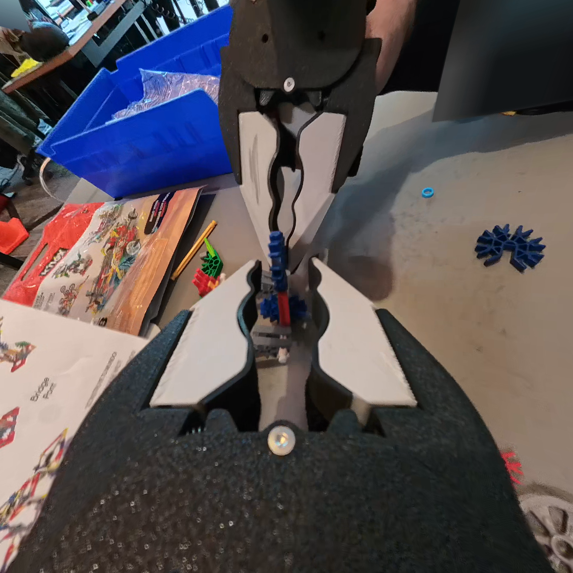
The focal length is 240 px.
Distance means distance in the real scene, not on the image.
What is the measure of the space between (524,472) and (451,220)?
171 millimetres

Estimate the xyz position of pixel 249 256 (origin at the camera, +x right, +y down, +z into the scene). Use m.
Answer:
(-0.040, -0.032, 0.258)

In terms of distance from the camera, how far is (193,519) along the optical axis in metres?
0.041

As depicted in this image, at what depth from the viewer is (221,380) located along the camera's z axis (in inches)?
2.65

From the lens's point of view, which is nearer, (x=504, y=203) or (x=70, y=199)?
(x=504, y=203)

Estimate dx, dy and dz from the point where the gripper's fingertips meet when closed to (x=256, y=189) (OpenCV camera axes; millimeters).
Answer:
(-20, -49, 7)

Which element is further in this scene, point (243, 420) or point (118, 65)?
point (118, 65)

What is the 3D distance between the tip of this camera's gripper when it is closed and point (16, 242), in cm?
331.7

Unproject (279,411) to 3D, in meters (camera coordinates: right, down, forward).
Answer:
(-0.006, 0.094, 0.182)

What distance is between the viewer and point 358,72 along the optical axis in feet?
0.410

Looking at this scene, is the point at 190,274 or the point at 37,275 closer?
the point at 190,274

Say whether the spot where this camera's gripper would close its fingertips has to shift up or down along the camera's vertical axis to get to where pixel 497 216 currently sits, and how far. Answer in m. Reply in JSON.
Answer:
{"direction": "up", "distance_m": 0.040}

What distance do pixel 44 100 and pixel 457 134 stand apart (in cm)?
290.2

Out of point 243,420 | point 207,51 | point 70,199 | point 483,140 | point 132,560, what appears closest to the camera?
point 132,560

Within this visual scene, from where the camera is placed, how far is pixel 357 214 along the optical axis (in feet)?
0.771

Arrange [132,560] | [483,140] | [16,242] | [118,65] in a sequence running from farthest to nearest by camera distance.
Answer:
[16,242] > [118,65] > [483,140] > [132,560]

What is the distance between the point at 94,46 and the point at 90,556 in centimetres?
244.2

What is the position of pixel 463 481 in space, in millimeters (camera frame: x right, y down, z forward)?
(36, 39, 48)

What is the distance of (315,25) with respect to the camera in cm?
12.0

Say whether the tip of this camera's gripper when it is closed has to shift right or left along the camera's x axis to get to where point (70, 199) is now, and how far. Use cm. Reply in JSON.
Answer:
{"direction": "left", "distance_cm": 42.9}

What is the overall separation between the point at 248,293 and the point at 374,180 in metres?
0.210

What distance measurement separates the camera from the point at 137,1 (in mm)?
1818

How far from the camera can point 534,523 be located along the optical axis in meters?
0.118

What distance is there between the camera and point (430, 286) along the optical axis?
0.606 ft

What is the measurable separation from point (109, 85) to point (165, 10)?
8.310 feet

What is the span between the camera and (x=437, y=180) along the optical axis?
22.2cm

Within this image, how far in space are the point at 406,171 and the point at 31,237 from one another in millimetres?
3257
